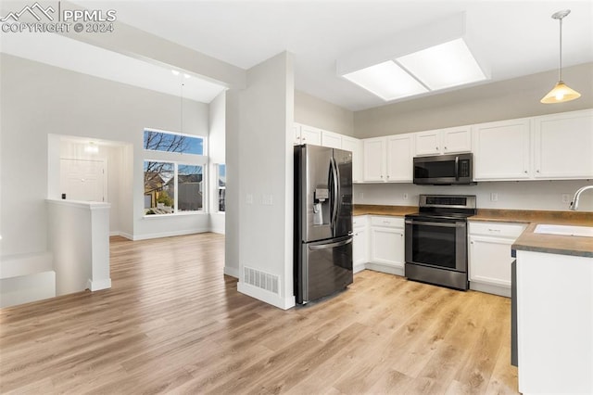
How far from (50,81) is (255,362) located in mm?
6821

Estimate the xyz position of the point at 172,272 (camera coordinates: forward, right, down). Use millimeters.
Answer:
(4457, -1908, 1150)

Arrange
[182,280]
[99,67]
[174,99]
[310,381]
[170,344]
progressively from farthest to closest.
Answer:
[174,99] > [99,67] > [182,280] > [170,344] > [310,381]

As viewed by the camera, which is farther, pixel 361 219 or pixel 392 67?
pixel 361 219

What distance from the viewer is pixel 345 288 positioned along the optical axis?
3633 mm

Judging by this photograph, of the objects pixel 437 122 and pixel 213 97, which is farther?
pixel 213 97

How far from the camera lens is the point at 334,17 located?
2.54 meters

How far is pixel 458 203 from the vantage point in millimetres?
4055

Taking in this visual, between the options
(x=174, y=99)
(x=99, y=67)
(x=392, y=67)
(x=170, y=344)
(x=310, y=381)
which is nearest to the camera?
(x=310, y=381)

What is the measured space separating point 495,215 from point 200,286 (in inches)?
157

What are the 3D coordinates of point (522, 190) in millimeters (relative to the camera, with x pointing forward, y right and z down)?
(3693, 2884, -89)

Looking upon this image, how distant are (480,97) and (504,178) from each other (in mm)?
1211

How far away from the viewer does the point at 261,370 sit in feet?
6.59

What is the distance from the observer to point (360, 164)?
4848mm

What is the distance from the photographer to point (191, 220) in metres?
8.38

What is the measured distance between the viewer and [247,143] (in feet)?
11.5

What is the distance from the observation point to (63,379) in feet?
6.24

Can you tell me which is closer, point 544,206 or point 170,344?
point 170,344

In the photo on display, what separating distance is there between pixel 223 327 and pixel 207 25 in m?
2.76

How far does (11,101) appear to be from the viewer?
5270 mm

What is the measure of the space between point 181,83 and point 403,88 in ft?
18.9

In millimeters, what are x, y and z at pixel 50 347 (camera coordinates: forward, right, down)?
(2287, -1947, 1184)

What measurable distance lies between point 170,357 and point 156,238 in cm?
599
